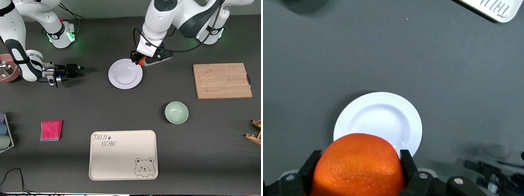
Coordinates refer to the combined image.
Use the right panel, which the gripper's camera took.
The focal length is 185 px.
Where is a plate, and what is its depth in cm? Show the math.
Position in the image: (379, 121)
Endpoints: (341, 112), (422, 130)
Size in pixels = sqrt((422 - 341)^2 + (130 - 112)^2) = 83 px
Real size ≈ 20.5 cm
Distance from the camera = focal length * real size / size in pixels = 185 * 20.5 / 83 = 45.7 cm
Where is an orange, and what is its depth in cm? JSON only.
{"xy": [358, 170], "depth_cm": 11.4}
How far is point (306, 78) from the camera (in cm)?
42.4
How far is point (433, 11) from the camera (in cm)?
42.7
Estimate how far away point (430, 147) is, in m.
0.513
